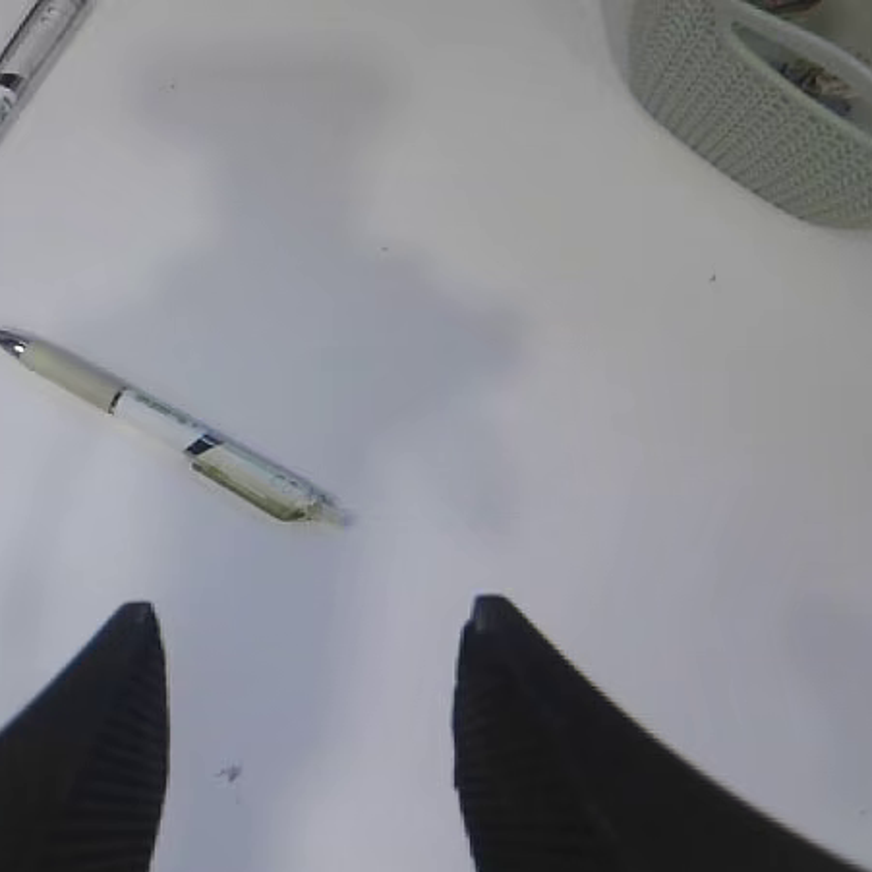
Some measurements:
To be in line with the green pen, the fingertips should slide 1.9 inches to the left.
The axial distance from the jaws to the green pen is 8.7 inches.
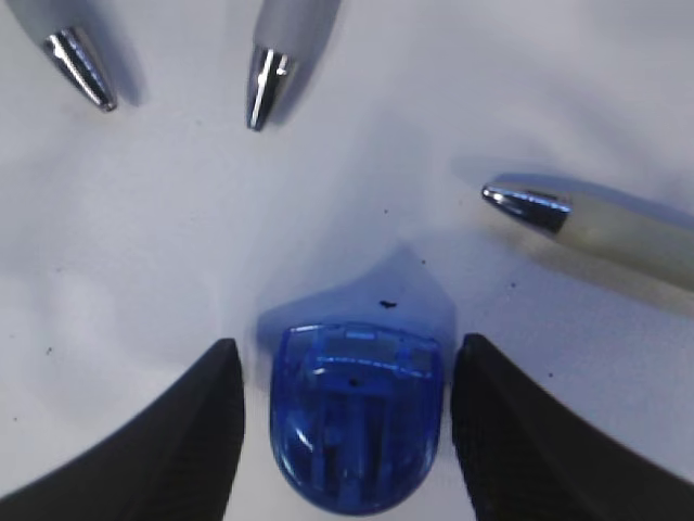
To be in line with the blue pencil sharpener at (358, 417), the fingertips should slide 0.1 inches to the right.
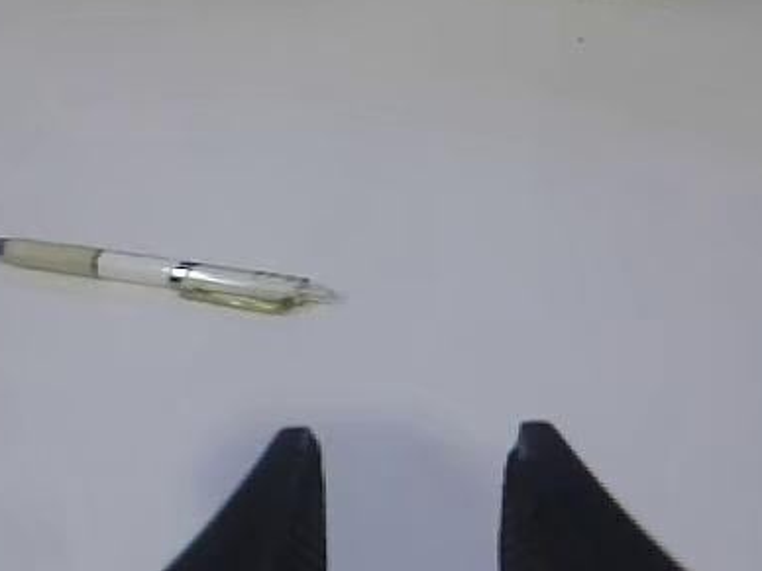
To be in line with the pen, the fingertips should slide 3.8 inches to the left.
